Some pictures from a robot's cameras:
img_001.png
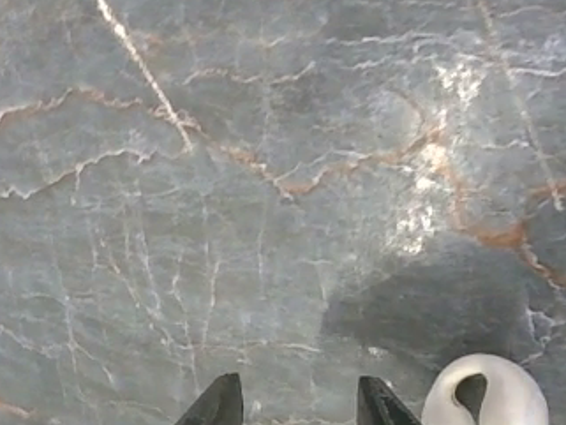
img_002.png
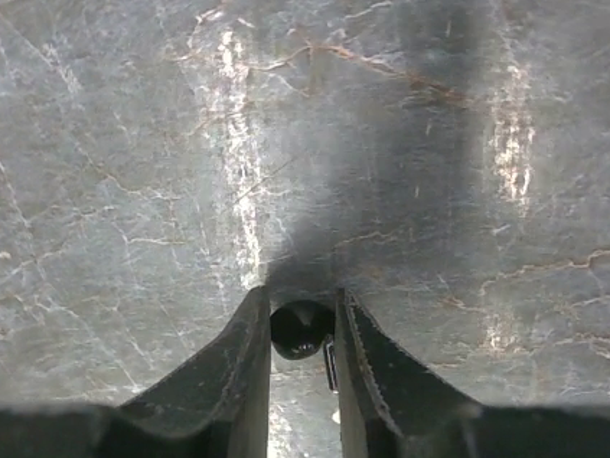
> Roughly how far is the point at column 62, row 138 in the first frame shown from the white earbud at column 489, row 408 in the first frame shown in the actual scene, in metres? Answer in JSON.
{"answer_m": 0.134}
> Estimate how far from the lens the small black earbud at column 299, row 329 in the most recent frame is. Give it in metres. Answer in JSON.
{"answer_m": 0.150}
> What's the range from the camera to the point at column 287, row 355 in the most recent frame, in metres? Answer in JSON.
{"answer_m": 0.153}
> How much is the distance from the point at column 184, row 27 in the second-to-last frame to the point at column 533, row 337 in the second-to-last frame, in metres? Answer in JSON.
{"answer_m": 0.108}
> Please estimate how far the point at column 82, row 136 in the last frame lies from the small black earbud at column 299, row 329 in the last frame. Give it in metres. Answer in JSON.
{"answer_m": 0.077}
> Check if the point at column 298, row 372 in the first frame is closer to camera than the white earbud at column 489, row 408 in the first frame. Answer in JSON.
{"answer": false}
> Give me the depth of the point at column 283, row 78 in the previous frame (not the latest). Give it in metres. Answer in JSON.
{"answer_m": 0.161}
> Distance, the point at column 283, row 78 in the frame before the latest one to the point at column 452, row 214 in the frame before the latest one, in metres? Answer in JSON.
{"answer_m": 0.049}
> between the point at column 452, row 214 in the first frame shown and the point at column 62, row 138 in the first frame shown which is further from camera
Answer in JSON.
{"answer": "point at column 62, row 138 in the first frame shown"}
